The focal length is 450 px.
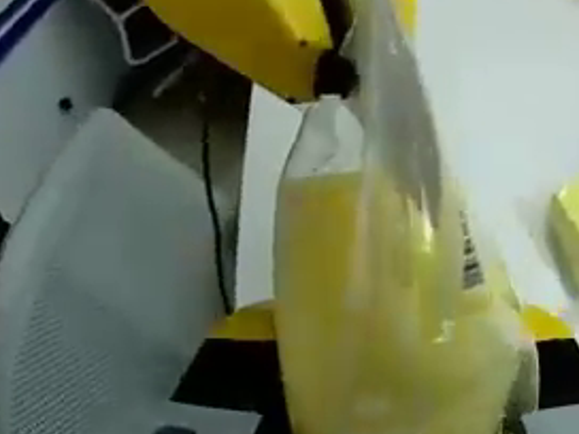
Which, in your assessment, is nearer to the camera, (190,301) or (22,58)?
(190,301)

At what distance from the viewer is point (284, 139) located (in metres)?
0.485

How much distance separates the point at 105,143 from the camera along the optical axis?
34.8 centimetres

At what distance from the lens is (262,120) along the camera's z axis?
0.520 meters

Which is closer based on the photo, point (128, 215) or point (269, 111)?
point (128, 215)

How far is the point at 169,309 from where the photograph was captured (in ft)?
1.139

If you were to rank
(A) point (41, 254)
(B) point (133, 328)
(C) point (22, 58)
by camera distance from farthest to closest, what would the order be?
(C) point (22, 58), (B) point (133, 328), (A) point (41, 254)

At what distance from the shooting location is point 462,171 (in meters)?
0.376

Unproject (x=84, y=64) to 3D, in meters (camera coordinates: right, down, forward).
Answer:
(-1.024, -0.651, 1.931)

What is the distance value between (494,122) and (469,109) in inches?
1.32

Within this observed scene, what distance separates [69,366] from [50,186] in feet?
0.432

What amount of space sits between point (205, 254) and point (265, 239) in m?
0.056

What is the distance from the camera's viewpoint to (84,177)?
1.070ft

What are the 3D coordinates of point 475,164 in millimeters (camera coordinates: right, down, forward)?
(165, -43, 375)

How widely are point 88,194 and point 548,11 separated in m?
0.565

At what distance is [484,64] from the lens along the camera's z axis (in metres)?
0.449

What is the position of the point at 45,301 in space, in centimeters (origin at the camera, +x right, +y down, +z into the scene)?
(-17.1, 6.8, 27.9)

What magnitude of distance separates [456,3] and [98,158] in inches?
19.98

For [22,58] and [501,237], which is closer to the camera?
[501,237]

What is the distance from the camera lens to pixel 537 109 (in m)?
0.383

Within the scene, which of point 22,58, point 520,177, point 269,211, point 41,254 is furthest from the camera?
point 22,58

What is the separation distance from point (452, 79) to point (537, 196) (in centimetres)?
18.6

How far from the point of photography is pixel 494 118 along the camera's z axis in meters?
0.398
